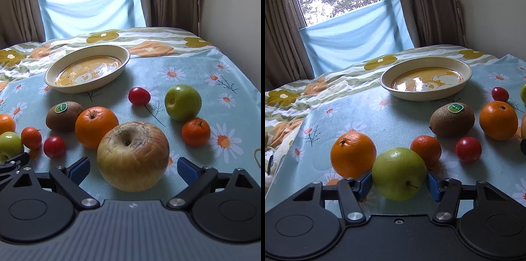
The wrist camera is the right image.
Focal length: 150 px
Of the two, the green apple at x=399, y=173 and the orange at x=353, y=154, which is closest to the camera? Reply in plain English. The closer one is the green apple.
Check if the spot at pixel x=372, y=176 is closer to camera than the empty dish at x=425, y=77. Yes.
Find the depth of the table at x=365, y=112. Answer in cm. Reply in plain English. About 29.9 centimeters from the camera.
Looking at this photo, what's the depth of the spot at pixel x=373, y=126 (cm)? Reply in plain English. Approximately 26.0 centimeters.
